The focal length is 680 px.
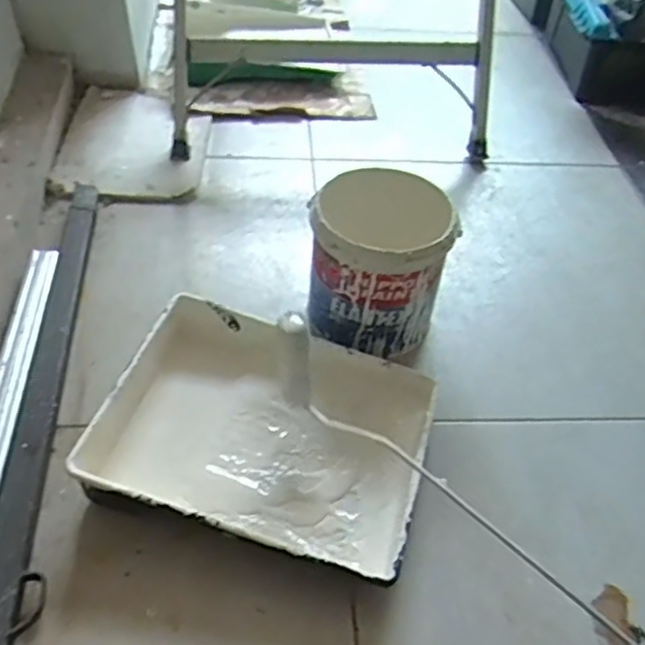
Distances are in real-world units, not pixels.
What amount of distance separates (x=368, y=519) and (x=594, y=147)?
0.98 m

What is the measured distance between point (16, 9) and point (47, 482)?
3.019 ft

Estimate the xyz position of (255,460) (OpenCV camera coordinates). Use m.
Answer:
(-0.077, 0.160, 0.786)

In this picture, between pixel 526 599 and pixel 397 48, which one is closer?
pixel 526 599

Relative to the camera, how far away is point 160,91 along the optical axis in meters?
1.39

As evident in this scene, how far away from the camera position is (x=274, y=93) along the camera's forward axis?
1.43 m

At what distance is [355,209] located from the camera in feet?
2.95

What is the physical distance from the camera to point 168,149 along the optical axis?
3.987 feet

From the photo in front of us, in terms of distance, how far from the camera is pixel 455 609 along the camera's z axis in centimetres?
68.8

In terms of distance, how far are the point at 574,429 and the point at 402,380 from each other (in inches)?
8.83

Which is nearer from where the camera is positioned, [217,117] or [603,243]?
[603,243]

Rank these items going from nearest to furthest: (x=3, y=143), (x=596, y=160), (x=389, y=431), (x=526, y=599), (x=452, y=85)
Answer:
(x=526, y=599) < (x=389, y=431) < (x=3, y=143) < (x=452, y=85) < (x=596, y=160)

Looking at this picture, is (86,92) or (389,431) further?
(86,92)

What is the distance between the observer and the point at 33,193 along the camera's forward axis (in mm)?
1082

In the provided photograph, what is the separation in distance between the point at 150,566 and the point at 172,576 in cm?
2.7

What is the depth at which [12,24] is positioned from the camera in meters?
1.25

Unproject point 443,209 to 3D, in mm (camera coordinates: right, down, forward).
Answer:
(155, -145, 871)

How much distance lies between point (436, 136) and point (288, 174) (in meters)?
0.32

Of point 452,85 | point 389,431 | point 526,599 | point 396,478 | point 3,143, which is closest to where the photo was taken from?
point 526,599

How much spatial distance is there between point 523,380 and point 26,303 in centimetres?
67.7

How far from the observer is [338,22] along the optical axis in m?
1.60

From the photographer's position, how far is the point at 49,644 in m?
0.66

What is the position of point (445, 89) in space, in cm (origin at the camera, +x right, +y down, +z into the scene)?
(22.4, -42.4, 123.6)
